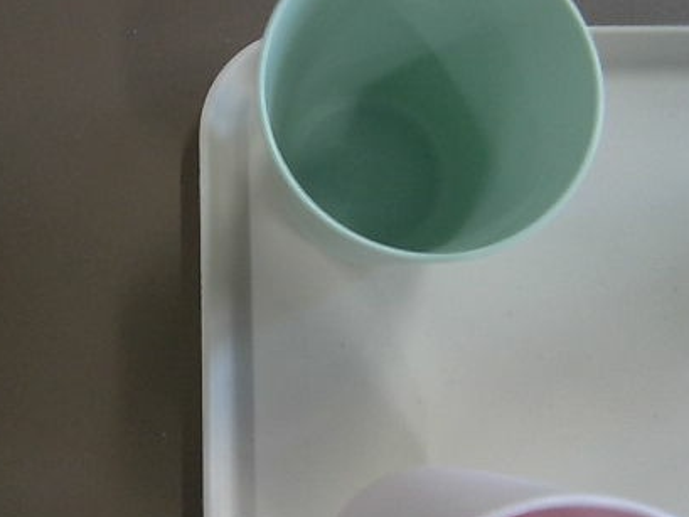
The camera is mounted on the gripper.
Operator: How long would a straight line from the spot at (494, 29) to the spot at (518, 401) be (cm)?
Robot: It's about 11.5 centimetres.
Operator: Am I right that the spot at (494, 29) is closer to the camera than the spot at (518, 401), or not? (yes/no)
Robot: yes
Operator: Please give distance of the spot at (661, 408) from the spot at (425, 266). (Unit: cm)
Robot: Looks like 8.6 centimetres.
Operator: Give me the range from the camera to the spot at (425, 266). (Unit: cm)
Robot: It's about 25.3 centimetres away.
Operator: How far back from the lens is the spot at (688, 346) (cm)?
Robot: About 26.2 centimetres from the camera.
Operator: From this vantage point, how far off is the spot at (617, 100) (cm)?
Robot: The depth is 27.0 centimetres.
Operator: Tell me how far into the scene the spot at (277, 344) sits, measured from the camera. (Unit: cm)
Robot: I'd estimate 24.3 centimetres.
